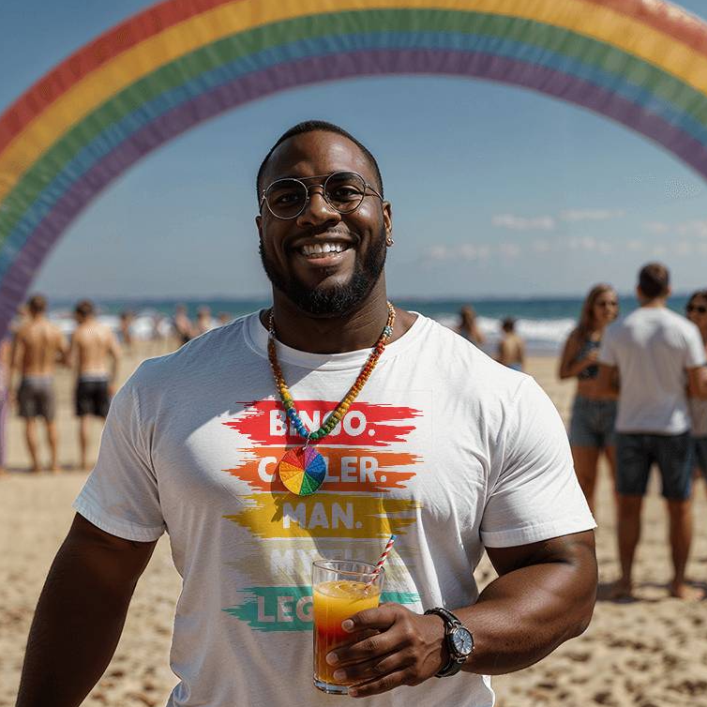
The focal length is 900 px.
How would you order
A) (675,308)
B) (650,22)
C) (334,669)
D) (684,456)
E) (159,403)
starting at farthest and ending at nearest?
(675,308) > (650,22) > (684,456) > (159,403) > (334,669)

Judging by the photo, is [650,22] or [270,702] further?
[650,22]

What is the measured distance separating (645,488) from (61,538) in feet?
13.0

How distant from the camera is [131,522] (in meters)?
1.47

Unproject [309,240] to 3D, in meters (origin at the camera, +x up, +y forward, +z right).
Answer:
(0.19, 1.51, -0.07)

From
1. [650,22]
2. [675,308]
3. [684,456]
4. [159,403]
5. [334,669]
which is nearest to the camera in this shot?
[334,669]

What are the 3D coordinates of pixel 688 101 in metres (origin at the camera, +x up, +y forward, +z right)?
(1.85, 6.75, 2.46)

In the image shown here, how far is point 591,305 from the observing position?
565 cm

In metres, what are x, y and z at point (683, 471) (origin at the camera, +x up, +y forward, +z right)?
(-0.65, 5.01, 1.81)

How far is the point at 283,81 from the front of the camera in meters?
7.31

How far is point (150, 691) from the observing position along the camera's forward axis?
3.84 m

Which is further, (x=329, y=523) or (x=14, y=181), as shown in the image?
(x=14, y=181)

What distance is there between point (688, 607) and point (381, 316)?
411 cm

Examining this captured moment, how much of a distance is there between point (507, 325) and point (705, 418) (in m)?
4.21

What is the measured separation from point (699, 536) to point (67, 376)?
1635cm

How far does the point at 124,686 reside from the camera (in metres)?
3.87

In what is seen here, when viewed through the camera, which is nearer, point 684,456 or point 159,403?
point 159,403

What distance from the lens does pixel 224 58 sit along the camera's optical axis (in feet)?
23.4

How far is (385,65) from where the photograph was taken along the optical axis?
7.32 meters

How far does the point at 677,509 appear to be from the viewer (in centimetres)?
502

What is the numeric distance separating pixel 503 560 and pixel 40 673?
0.77m

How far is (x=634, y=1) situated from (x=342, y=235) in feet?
20.0

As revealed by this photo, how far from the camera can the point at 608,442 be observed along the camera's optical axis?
217 inches
